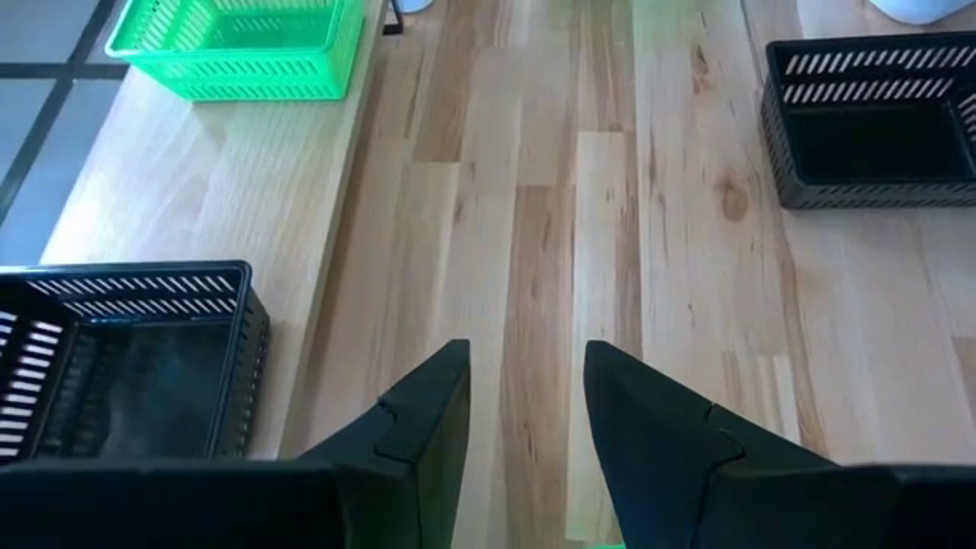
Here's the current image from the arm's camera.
| vertical fingertip jog to the black basket near [870, 98] in wrist frame | Up by 0.058 m |
| fingertip plane to the black basket near [870, 98] | 0.280 m |
| the black basket near [870, 98] sideways correction | Right by 0.261 m |
